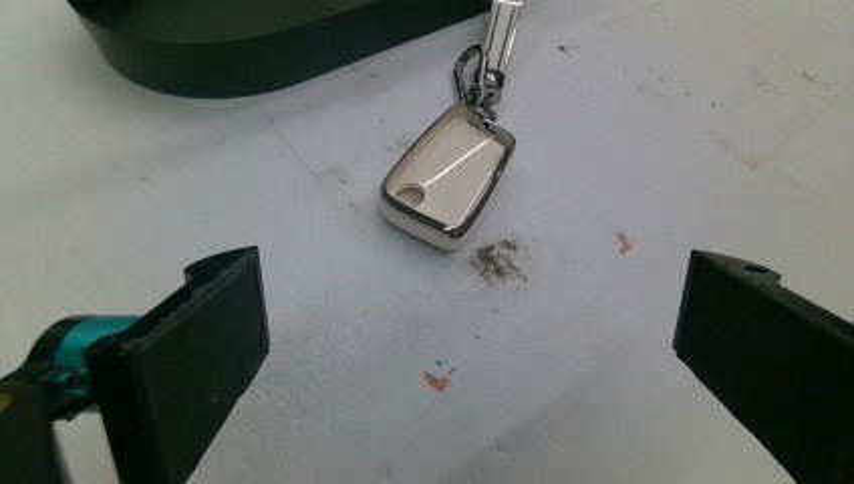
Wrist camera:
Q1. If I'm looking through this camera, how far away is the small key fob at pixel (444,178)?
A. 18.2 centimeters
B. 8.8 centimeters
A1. A

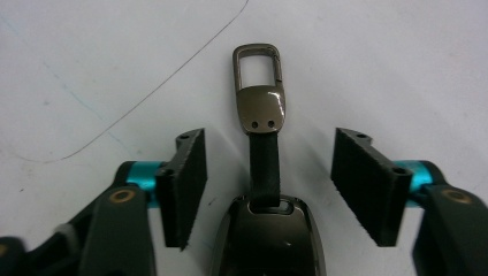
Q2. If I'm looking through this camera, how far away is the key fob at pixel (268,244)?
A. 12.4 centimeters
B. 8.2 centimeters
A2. B

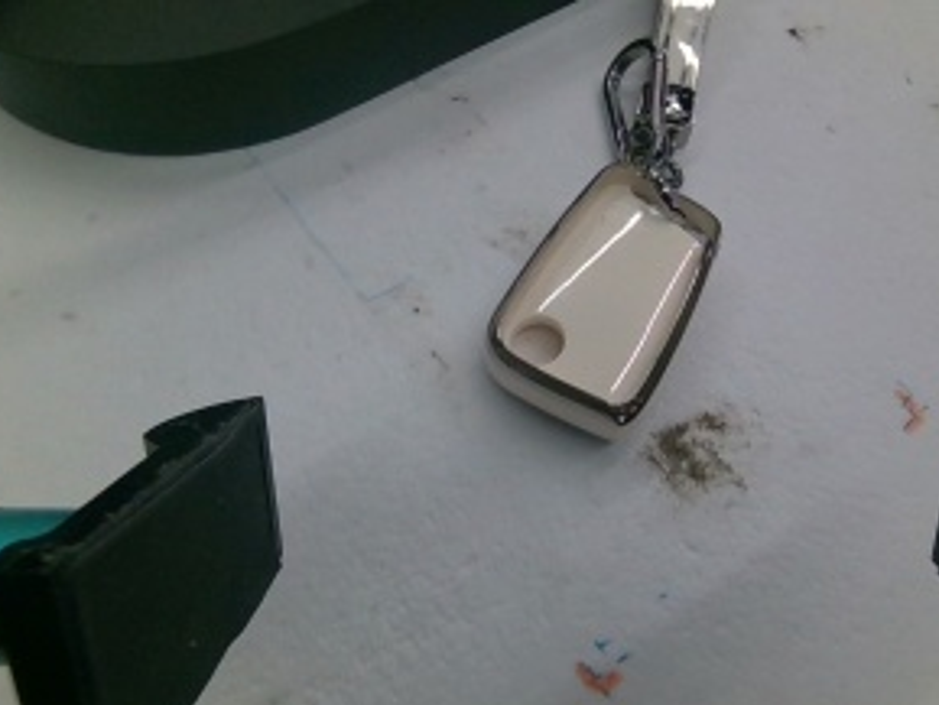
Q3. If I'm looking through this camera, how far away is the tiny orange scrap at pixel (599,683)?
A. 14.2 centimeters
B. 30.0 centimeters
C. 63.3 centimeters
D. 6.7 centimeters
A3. A

